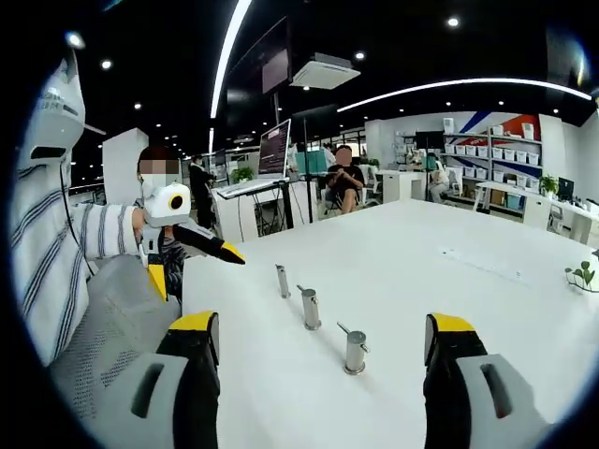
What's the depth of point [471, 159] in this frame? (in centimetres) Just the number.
350.8
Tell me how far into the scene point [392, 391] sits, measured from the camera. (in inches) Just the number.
5.9
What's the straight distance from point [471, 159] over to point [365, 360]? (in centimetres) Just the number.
542.2
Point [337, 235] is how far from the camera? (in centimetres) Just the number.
62.9
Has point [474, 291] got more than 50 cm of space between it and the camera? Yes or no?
No.
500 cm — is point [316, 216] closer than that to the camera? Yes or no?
Yes.
